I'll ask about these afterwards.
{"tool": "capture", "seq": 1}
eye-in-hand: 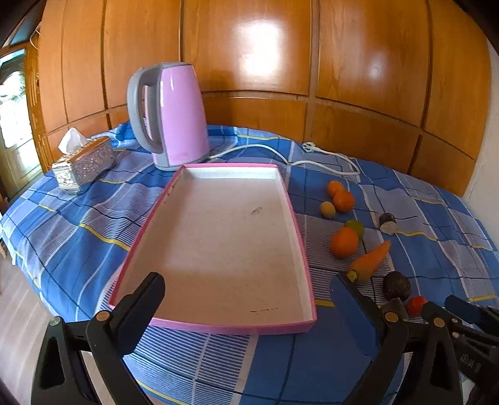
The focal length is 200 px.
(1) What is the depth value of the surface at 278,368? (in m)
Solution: The camera is 0.123 m from the surface at 278,368.
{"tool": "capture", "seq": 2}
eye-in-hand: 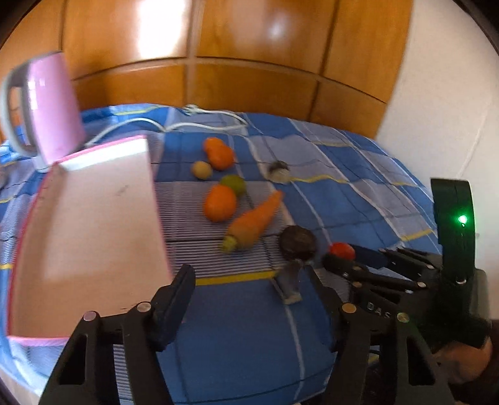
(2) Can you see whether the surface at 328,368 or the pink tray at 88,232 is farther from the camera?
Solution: The pink tray at 88,232 is deeper.
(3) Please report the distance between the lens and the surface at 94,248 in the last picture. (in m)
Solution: It's about 0.155 m away.
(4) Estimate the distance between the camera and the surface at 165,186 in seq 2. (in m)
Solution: Maybe 0.249 m.
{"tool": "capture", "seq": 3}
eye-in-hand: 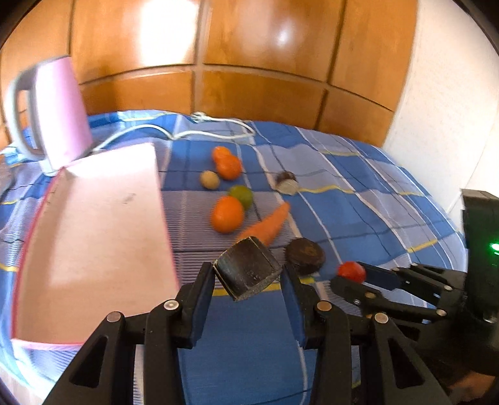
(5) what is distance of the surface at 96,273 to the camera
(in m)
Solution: It's roughly 0.141 m from the lens.
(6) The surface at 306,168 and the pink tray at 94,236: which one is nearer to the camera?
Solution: The pink tray at 94,236 is in front.
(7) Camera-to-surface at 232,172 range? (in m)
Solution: The depth is 0.289 m.
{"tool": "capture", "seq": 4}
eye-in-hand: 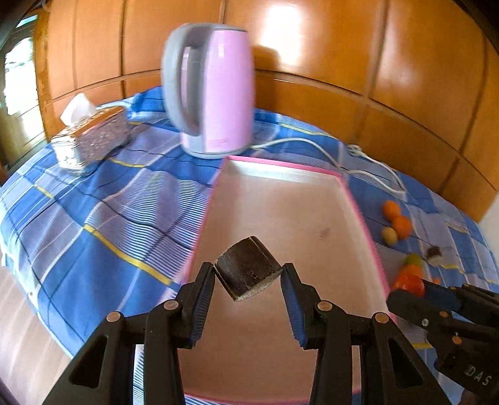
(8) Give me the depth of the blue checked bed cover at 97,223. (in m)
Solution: That's 0.200 m.
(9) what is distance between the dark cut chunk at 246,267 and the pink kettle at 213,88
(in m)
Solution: It's about 0.273 m.
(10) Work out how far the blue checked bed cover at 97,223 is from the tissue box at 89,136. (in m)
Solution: Close to 0.208 m.
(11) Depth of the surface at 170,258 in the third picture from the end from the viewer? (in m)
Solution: Its depth is about 0.171 m.
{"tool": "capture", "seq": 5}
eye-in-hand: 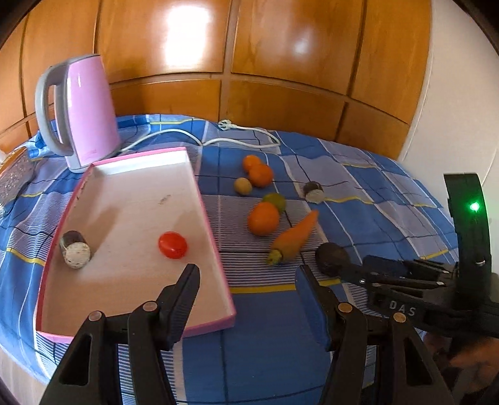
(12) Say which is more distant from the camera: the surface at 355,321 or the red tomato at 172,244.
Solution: The red tomato at 172,244 is further.
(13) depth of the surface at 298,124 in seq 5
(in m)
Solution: Depth: 0.571 m.
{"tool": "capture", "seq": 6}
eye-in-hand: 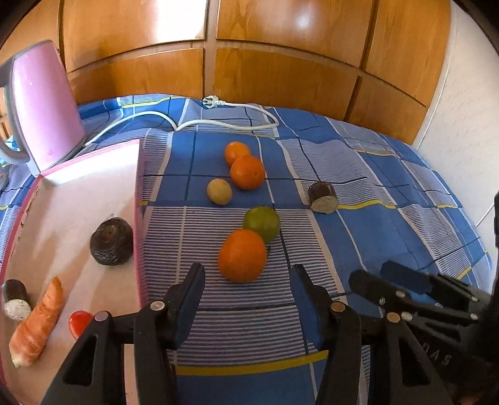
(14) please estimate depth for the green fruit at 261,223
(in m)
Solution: 0.163 m or so.
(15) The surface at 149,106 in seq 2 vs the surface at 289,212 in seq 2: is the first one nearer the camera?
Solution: Nope
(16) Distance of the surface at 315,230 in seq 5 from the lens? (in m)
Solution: Close to 0.256 m.
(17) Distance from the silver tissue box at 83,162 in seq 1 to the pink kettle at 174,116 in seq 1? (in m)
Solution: Estimated: 0.271 m.
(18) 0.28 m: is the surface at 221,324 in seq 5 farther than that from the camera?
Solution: Nope
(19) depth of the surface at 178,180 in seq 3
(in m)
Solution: About 0.282 m from the camera.
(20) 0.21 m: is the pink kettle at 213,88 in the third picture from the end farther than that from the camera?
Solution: Yep
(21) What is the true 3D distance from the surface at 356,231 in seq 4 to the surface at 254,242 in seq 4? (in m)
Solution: I'd say 0.176 m.
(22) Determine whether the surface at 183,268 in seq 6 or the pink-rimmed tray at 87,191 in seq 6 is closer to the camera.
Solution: The surface at 183,268 in seq 6.
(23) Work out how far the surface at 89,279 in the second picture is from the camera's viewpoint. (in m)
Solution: I'd say 0.129 m.
